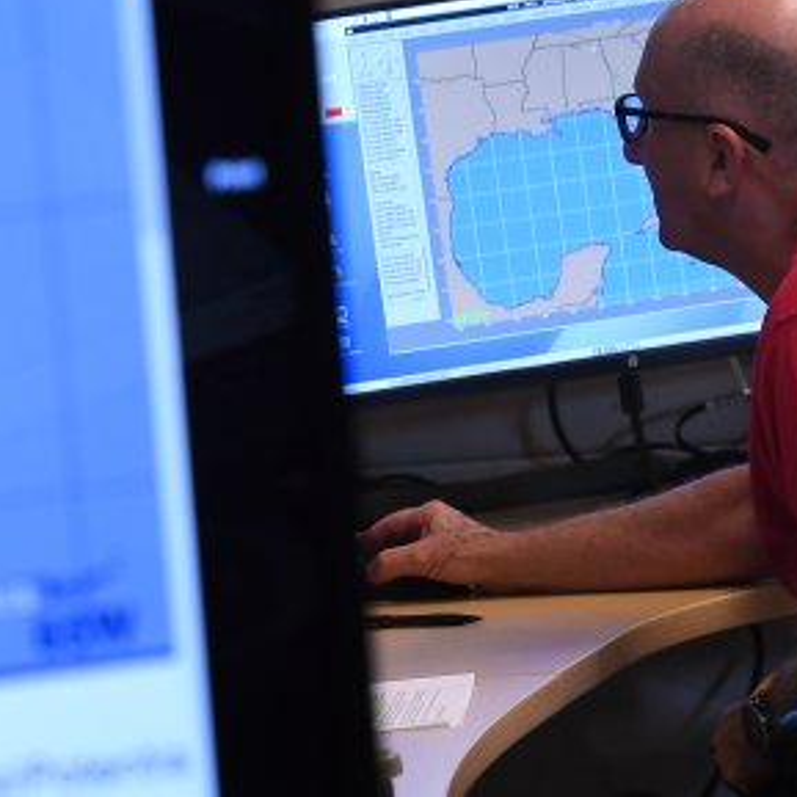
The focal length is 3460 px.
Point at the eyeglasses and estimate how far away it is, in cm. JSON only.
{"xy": [649, 117], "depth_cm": 278.7}
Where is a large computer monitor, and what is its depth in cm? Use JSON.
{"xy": [528, 180], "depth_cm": 292.0}
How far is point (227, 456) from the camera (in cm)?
148.0
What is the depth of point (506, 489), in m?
2.968
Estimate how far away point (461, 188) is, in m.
2.920
